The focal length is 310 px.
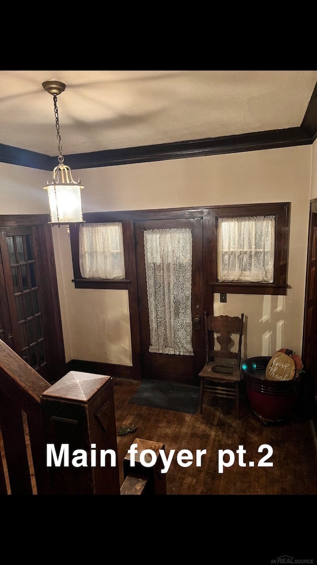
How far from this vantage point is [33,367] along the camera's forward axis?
12.0 ft

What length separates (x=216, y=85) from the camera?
1.82 meters

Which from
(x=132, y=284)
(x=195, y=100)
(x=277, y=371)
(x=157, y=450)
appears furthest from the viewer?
(x=132, y=284)

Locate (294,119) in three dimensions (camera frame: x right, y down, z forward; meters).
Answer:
(1.11, -1.33, 2.55)

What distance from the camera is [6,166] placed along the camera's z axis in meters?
3.17

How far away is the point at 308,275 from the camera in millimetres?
3010

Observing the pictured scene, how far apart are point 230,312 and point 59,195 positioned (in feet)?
7.11

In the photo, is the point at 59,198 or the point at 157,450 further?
the point at 59,198

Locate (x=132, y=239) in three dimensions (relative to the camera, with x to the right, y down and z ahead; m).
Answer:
(-0.31, -0.51, 3.65)

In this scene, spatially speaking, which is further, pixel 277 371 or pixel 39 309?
pixel 39 309

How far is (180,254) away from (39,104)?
198 cm

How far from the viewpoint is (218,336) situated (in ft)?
11.3

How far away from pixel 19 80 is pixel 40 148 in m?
1.72

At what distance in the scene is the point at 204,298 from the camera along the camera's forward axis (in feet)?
11.5

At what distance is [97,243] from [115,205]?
1.69 feet

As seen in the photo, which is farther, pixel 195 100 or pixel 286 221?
pixel 286 221

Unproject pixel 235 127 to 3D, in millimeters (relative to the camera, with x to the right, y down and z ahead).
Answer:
(670, -1355, 2738)

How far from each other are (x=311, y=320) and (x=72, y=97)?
2.70 metres

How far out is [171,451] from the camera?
2.72 m

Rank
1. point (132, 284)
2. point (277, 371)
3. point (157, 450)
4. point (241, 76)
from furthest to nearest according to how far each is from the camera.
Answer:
point (132, 284) > point (277, 371) > point (241, 76) > point (157, 450)

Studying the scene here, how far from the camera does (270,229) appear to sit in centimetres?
314

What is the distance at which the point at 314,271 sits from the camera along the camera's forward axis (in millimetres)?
2906

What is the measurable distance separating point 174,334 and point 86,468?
3.07 metres
